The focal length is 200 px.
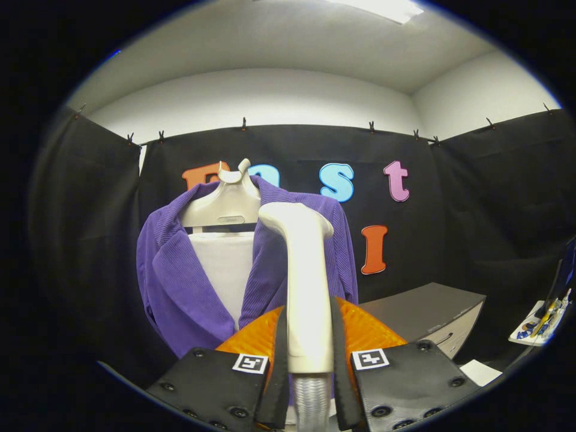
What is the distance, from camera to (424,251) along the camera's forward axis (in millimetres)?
1090

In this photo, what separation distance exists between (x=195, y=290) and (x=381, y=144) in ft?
4.673

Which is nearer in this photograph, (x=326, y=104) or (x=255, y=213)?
(x=255, y=213)

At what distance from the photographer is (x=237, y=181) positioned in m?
0.361

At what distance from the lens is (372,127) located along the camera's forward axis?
4.025 ft

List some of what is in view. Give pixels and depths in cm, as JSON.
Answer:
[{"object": "steamer", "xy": [306, 281], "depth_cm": 11.5}, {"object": "purple garment", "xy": [180, 288], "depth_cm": 28.3}]

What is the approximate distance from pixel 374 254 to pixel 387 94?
2.332 meters

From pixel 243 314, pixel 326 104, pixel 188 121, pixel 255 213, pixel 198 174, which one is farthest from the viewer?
pixel 326 104

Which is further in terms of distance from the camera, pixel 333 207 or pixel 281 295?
pixel 333 207

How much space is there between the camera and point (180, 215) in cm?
34.4

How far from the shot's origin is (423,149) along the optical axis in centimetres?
123.9

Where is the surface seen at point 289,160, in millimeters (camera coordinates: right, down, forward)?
(3, -371, 1105)

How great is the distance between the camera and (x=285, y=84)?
5.284 feet

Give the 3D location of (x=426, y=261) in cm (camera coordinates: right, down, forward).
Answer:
(95.4, 36.2, 107.9)

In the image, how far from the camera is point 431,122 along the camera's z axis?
65.91 inches

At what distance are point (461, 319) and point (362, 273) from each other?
702 millimetres

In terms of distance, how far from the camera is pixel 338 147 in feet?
3.787

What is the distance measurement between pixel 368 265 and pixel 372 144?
92.6 cm
